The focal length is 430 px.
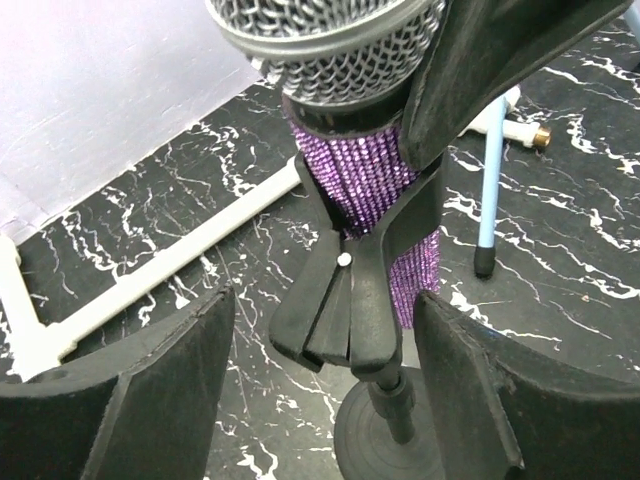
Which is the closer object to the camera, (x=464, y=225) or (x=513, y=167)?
(x=464, y=225)

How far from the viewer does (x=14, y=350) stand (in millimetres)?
433

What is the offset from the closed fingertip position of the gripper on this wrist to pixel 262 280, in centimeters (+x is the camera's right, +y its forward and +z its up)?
(-6.1, 30.5, -2.3)

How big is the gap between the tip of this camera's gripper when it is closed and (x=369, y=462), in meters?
0.243

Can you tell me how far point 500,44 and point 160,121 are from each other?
0.590 m

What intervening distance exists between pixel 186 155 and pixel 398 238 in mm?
526

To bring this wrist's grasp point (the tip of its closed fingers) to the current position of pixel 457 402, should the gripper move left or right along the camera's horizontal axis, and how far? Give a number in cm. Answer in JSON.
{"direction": "right", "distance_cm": 3.1}

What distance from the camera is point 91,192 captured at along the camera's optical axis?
1.965 ft

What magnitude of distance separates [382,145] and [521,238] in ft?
1.183

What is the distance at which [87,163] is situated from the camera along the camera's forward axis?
0.580 metres

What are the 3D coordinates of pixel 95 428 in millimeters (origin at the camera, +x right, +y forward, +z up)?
(-32, 62, -27)

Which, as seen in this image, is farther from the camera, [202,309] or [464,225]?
[464,225]

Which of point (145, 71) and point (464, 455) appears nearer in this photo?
point (464, 455)

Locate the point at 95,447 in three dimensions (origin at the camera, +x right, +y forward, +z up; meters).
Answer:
(-0.032, 0.062, -0.030)

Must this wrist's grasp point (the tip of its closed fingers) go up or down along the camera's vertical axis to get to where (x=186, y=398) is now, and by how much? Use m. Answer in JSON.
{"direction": "down", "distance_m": 0.018}

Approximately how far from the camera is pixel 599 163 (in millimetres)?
453

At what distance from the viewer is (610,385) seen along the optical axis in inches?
2.76

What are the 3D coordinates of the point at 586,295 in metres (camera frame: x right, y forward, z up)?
(0.235, 0.373, -0.049)

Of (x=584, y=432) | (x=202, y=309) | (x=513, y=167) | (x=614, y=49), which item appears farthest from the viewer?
(x=614, y=49)

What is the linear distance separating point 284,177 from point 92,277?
0.829ft

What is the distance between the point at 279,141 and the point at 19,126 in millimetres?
306

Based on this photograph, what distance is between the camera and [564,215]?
42.5 centimetres

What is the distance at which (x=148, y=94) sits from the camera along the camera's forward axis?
0.585 metres

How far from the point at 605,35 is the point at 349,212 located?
63.2 centimetres

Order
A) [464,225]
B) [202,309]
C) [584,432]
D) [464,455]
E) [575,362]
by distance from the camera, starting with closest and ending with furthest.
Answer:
[584,432]
[464,455]
[202,309]
[575,362]
[464,225]

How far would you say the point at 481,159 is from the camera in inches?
19.28

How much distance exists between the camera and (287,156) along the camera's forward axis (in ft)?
1.836
